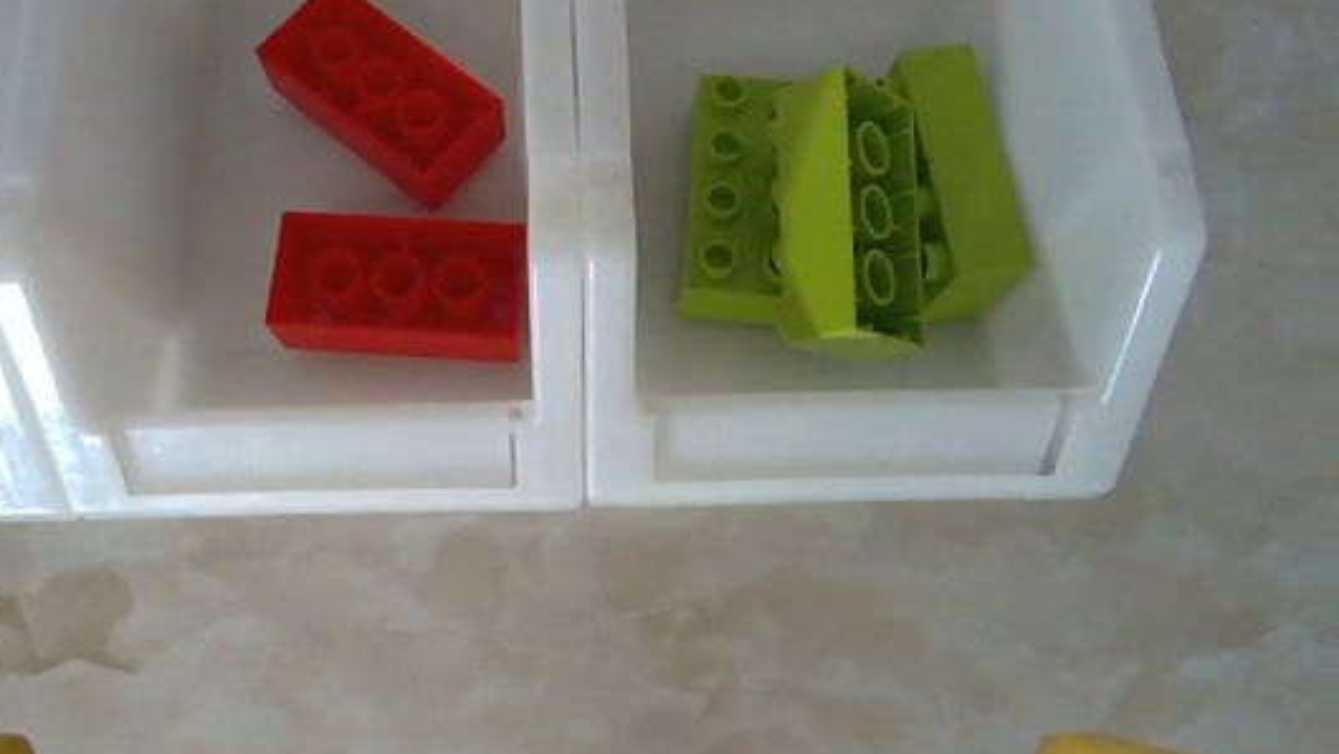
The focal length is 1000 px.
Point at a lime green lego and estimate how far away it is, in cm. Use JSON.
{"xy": [975, 241], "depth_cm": 23.9}
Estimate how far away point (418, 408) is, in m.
0.223
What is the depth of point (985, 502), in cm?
25.5
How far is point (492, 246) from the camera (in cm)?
25.6
